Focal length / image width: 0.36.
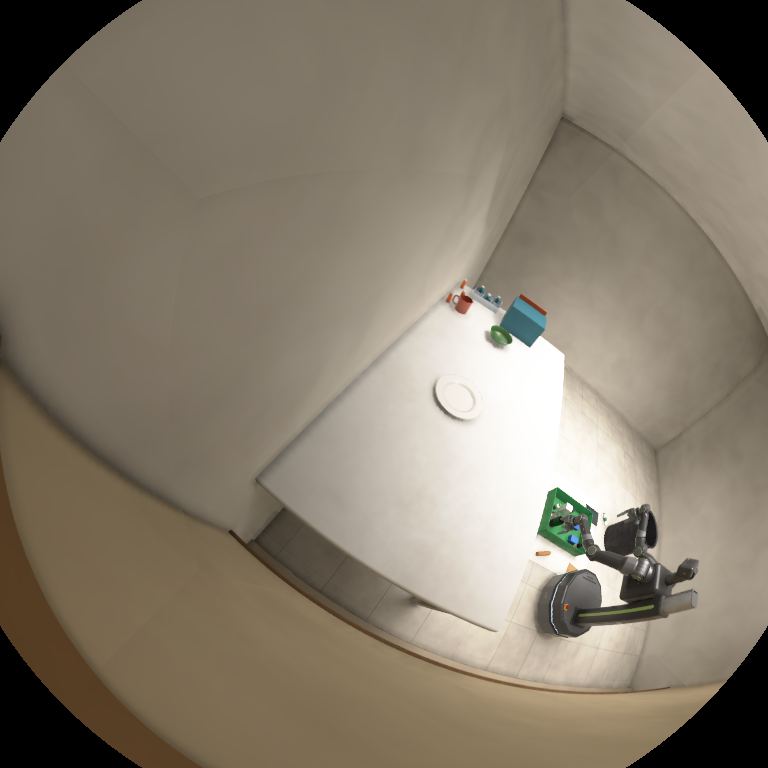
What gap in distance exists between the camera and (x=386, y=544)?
753 mm

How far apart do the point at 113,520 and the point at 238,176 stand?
378mm

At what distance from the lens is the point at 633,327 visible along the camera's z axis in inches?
87.57

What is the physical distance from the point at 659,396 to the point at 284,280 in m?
4.347

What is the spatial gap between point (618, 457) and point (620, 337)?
1.448 metres

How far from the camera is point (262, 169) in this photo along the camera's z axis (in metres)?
0.222

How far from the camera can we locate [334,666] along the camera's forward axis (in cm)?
23.8

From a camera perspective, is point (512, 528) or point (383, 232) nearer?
point (383, 232)

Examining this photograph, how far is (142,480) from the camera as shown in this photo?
31.0 cm

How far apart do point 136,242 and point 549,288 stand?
3.450 metres

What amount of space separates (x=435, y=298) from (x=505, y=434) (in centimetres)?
87.1

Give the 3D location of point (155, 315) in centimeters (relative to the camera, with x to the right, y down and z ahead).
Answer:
(-25.5, -7.6, 22.4)

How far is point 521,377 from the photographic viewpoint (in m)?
1.430

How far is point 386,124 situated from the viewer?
1.002 ft

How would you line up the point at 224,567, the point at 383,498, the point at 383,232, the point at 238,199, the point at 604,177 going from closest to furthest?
the point at 238,199 → the point at 224,567 → the point at 383,232 → the point at 383,498 → the point at 604,177

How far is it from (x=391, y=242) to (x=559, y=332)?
3142 millimetres

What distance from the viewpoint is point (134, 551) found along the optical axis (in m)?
0.145

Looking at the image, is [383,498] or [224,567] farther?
[383,498]

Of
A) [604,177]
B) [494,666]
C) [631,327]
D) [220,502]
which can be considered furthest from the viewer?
[631,327]

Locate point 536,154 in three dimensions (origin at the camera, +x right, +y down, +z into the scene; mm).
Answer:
(1287, -1936, 1470)

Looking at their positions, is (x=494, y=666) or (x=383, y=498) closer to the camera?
(x=383, y=498)

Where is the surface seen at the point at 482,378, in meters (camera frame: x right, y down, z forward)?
(0.499, -0.028, 1.326)

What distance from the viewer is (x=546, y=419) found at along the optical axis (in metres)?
1.284
